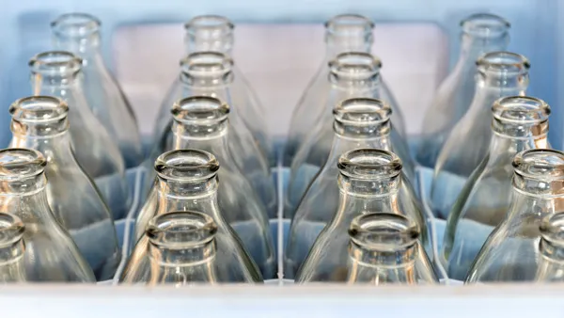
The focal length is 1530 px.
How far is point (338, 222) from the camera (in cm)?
67.8
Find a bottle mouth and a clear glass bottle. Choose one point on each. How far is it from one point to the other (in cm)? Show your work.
Bottle mouth: pixel (383, 231), depth ≈ 62.1 cm
Clear glass bottle: pixel (68, 181), depth ≈ 75.9 cm
Difference in the image plane ≈ 14.9 cm
Depth difference = 75.9 − 62.1 = 13.8 cm
Total distance = √(difference in the image plane² + depth difference²) = √(14.9² + 13.8²) = 20.3 cm
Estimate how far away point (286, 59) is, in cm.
96.5
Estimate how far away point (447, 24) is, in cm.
94.5
